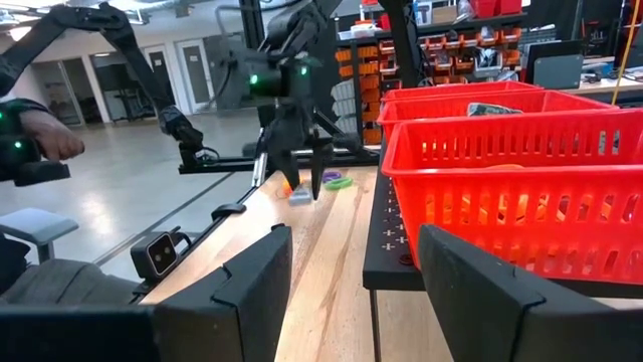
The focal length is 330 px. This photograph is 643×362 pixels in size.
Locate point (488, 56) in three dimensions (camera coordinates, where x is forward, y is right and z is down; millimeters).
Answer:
(2105, 1067, -811)

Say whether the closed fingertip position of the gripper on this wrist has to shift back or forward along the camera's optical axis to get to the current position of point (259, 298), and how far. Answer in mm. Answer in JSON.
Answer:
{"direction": "back", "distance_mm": 38}

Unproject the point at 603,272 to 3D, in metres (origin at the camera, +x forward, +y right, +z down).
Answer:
(0.158, 0.136, 0.043)

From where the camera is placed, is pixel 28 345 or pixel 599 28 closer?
pixel 28 345

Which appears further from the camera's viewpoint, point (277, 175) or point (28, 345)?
point (277, 175)

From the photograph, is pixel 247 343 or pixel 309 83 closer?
pixel 247 343

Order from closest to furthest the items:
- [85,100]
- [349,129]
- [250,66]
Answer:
[250,66]
[349,129]
[85,100]

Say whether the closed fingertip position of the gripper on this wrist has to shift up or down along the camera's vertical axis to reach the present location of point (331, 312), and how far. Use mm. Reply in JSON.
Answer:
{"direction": "down", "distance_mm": 121}

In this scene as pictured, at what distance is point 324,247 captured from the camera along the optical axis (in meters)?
0.475

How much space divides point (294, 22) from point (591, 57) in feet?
14.285

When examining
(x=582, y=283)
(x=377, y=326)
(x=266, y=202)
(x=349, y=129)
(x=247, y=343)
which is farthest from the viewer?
(x=349, y=129)

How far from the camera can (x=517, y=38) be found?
2037 mm

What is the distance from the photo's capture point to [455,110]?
332 millimetres

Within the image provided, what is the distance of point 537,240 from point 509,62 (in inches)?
93.01

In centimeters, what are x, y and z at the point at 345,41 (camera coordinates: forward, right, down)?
(291.0, 19.2, -125.0)

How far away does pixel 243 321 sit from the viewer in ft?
0.203

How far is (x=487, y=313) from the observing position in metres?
0.069

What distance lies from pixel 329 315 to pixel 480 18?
2.315 metres

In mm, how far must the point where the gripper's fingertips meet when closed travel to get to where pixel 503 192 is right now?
84

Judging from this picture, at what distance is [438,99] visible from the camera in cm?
33.5

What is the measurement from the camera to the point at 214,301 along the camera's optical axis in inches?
2.36

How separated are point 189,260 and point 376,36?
2638 mm

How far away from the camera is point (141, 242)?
1.436 ft

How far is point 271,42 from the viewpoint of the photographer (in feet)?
1.547

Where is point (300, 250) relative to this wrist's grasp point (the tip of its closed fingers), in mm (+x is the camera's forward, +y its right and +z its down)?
(364, -43, 80)

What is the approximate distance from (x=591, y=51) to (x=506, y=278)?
474.9 cm

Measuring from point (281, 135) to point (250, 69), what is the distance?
96 mm
